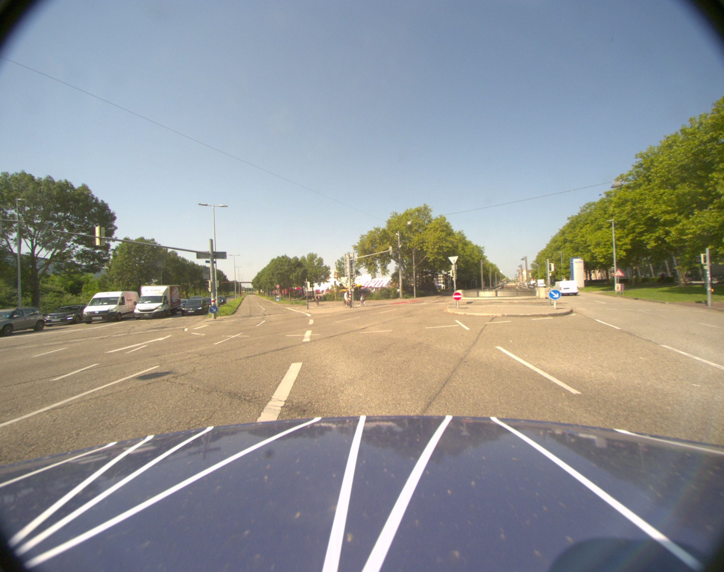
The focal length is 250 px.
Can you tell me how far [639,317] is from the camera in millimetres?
12847

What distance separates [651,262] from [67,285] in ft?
270

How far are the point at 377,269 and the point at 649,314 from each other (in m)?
34.1

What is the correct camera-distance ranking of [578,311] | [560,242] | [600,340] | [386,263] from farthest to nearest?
[560,242] → [386,263] → [578,311] → [600,340]

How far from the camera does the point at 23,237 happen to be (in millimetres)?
22289

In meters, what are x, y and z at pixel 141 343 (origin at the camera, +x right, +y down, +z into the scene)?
(-9.56, 2.37, 10.98)

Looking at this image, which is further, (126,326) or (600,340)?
(126,326)

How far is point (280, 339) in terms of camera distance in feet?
32.9

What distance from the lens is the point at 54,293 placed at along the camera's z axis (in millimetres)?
31234

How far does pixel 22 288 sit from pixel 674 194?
65.1 meters

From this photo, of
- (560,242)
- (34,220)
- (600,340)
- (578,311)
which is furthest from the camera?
(560,242)

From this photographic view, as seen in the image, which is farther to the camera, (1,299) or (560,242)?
(560,242)

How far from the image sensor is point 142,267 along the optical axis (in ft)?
136

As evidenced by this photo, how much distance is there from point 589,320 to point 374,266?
3448cm

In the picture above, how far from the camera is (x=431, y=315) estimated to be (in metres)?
16.9

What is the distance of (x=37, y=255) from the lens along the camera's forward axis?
2291 cm

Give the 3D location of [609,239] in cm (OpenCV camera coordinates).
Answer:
(3123, -627, 3226)

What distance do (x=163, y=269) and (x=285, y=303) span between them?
2512cm

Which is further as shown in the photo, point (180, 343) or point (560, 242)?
point (560, 242)

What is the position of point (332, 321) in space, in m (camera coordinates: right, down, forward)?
(-1.97, 2.05, 16.09)

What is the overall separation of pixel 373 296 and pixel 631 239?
3470cm

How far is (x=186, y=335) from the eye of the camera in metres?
12.8

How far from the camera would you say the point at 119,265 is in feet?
133
